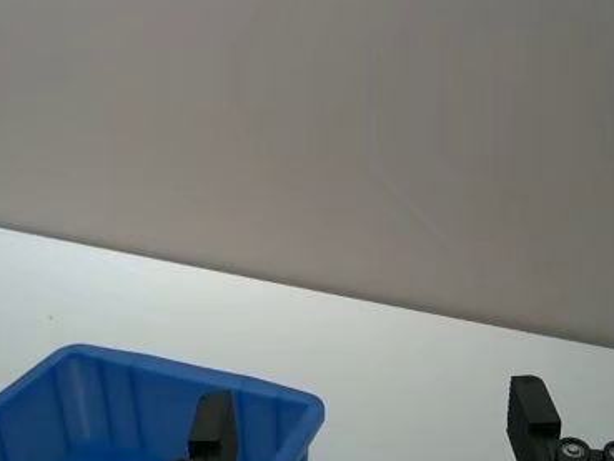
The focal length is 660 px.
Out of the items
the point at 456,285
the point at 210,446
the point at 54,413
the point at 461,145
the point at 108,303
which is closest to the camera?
the point at 210,446

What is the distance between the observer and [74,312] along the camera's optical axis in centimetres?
61.5

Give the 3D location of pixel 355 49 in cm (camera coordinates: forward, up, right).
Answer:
(55.2, 15.3, 4.1)

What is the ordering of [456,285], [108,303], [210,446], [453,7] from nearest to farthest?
[210,446], [453,7], [456,285], [108,303]

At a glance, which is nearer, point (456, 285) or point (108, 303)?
point (456, 285)

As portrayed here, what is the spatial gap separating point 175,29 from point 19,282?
29.3 cm

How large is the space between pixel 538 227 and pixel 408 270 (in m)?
0.126

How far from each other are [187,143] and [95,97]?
4.42 inches

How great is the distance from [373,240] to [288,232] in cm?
8.7

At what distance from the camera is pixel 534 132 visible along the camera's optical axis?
511 millimetres

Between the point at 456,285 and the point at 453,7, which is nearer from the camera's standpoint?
the point at 453,7

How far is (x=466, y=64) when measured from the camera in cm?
51.6

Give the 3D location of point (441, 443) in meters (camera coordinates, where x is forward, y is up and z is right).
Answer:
(0.440, -0.145, 0.092)

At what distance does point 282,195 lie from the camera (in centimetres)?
63.1

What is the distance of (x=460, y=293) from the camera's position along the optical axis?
23.17 inches

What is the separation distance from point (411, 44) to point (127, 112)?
0.992 feet

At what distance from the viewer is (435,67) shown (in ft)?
1.733

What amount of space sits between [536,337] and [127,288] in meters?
0.389

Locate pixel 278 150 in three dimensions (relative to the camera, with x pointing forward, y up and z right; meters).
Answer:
(0.616, 0.075, -0.025)

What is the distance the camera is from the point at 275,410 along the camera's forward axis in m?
0.375

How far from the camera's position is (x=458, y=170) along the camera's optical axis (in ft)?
1.802

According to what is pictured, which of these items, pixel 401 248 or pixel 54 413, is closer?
pixel 54 413

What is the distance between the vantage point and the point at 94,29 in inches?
25.83
